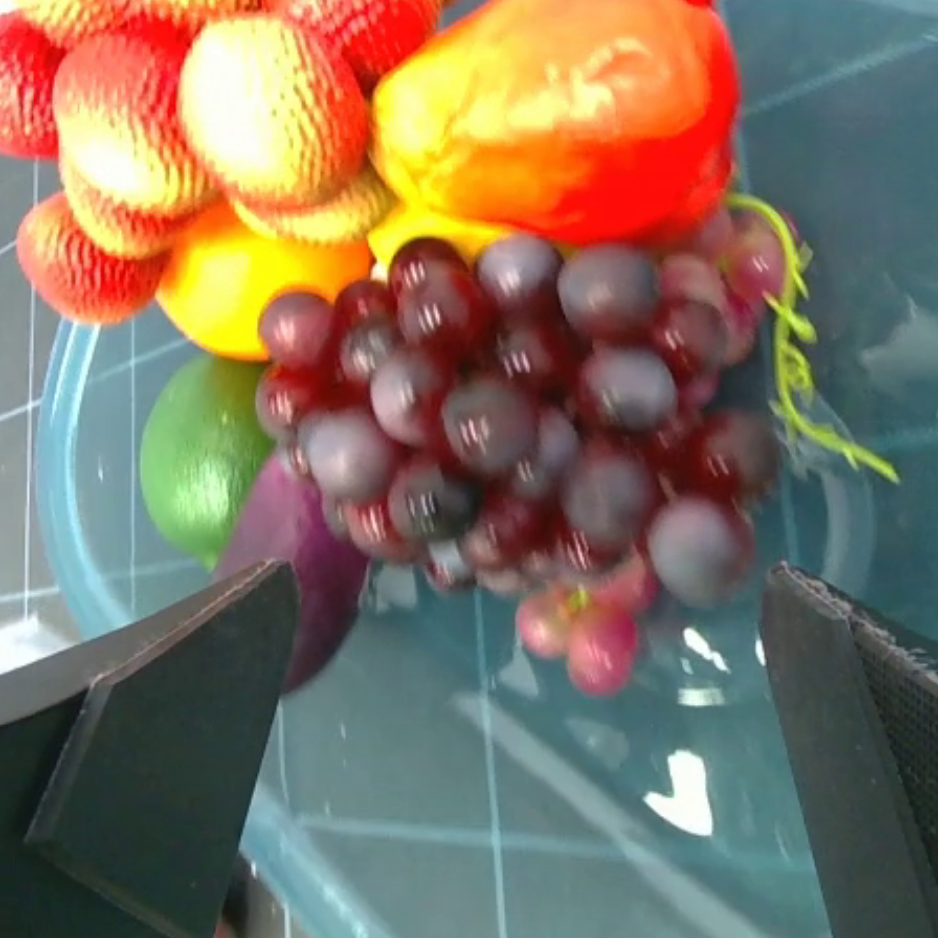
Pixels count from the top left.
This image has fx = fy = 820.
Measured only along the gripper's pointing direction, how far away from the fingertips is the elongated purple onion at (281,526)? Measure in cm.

About 6.3 cm.

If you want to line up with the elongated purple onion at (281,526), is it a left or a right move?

Left, judging by the image.

